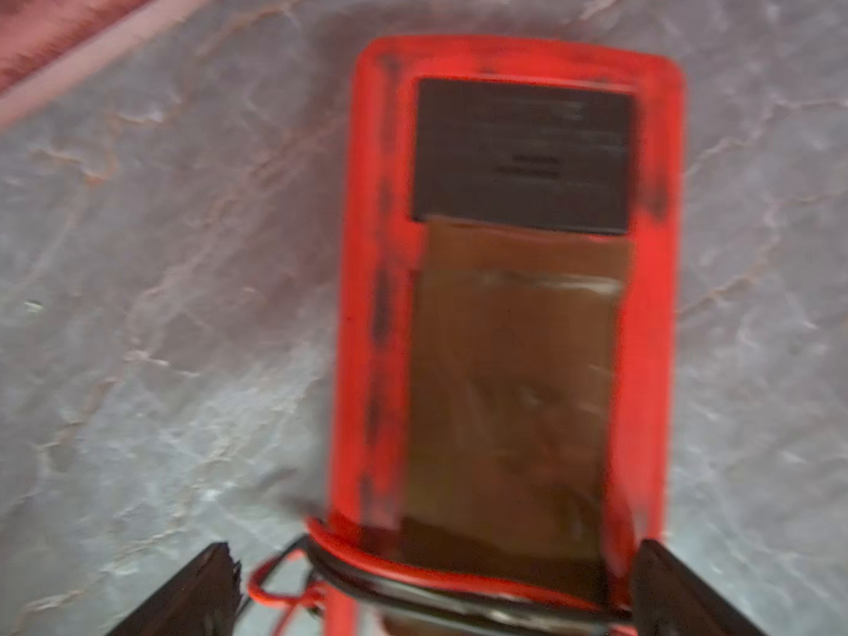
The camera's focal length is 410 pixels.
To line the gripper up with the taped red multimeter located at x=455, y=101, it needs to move 6 millimeters to the right.
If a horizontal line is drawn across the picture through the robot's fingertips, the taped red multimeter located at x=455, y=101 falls above it.
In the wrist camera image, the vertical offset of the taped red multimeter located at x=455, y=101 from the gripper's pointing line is 91 millimeters up.
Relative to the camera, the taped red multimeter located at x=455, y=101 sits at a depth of 95 millimeters.
